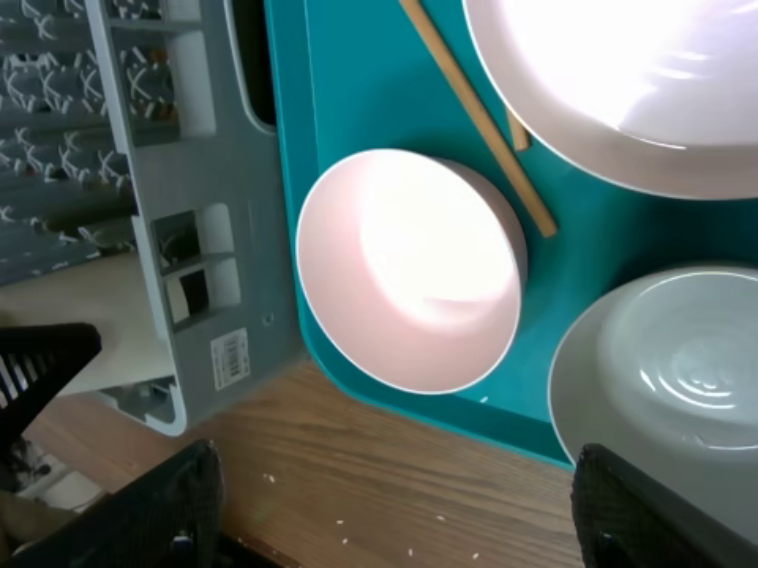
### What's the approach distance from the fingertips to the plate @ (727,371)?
Estimated 0.112 m.

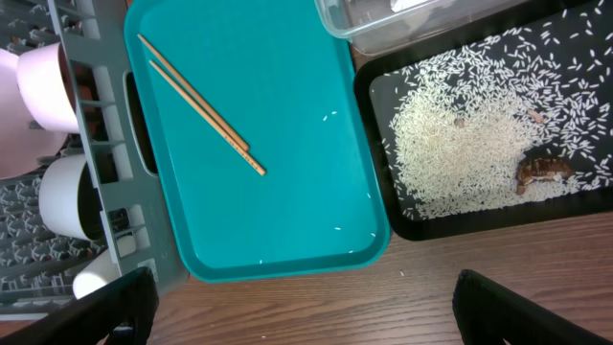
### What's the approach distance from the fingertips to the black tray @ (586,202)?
Estimated 0.172 m.

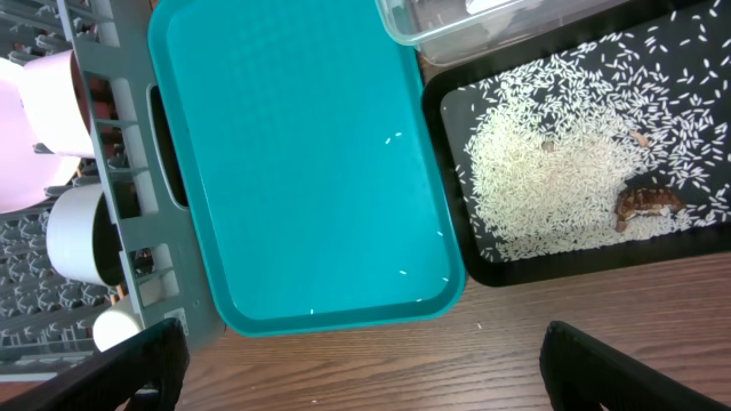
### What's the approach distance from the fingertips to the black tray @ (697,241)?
Estimated 0.172 m.

